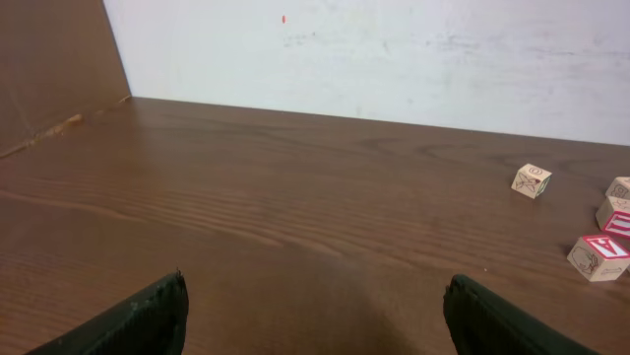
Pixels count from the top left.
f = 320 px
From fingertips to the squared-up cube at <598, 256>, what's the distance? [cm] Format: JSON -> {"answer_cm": 31.8}
